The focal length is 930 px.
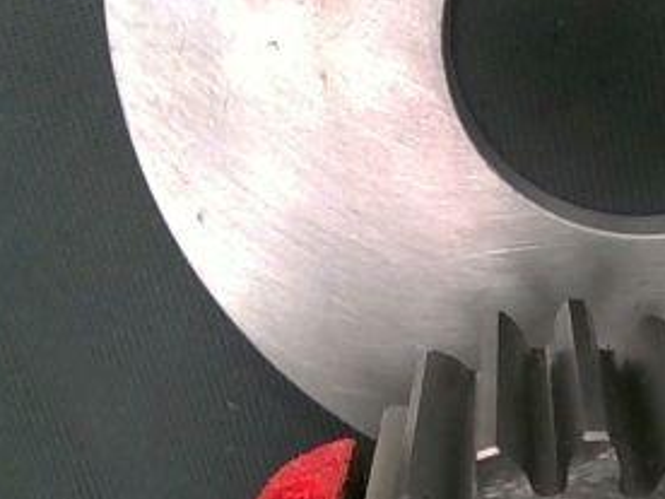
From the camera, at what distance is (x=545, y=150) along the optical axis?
4.79 inches

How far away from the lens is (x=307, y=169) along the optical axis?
0.125 metres

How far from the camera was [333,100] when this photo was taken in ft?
0.397

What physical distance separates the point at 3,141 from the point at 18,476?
0.187 ft

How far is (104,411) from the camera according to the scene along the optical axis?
153mm

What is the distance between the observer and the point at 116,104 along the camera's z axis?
0.134 m

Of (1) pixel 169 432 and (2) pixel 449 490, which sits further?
(1) pixel 169 432

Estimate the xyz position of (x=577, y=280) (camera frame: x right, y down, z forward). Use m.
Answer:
(0.033, 0.004, 0.121)

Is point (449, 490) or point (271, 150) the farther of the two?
point (271, 150)

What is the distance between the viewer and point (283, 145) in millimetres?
125

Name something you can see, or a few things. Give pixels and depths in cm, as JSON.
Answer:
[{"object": "shiny round disc", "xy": [309, 157], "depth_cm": 12.4}]

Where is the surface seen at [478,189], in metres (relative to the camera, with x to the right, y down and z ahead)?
(0.019, -0.008, 0.120)

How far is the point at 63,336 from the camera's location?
0.492ft

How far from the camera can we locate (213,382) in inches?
5.76

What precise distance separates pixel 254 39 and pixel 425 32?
2.2 centimetres

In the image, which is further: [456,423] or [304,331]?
[304,331]
